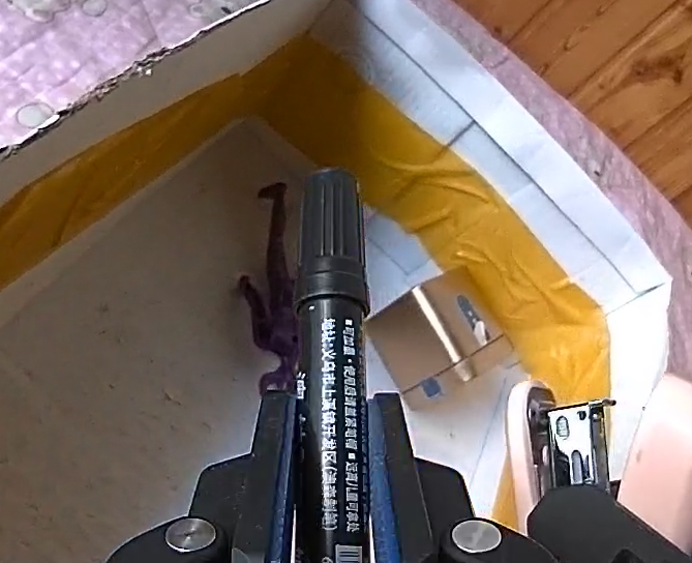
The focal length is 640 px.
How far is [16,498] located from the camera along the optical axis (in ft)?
0.631

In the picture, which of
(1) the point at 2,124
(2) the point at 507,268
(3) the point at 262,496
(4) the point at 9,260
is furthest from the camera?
(2) the point at 507,268

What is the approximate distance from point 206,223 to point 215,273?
0.027 m

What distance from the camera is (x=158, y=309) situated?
0.263 metres

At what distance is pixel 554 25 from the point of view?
603 mm

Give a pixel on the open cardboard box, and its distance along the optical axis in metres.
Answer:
(86, 120), 0.146 metres

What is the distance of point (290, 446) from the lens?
0.342 feet

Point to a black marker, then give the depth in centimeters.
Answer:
[331,348], 12.2 centimeters

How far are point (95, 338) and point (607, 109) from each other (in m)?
0.599

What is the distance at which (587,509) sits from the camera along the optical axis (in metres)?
0.109

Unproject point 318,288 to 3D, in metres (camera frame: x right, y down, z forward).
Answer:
(-0.006, 0.001, 0.129)

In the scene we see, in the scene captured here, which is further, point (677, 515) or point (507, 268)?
point (507, 268)

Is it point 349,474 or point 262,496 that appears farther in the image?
point 349,474

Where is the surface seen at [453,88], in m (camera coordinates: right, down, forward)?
(0.050, -0.088, 0.283)

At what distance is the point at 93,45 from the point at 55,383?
0.191m

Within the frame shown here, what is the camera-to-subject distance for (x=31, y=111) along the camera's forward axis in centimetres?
26.9

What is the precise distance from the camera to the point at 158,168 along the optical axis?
0.258 metres

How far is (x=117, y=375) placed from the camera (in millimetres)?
238

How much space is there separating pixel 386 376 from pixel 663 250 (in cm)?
44.8
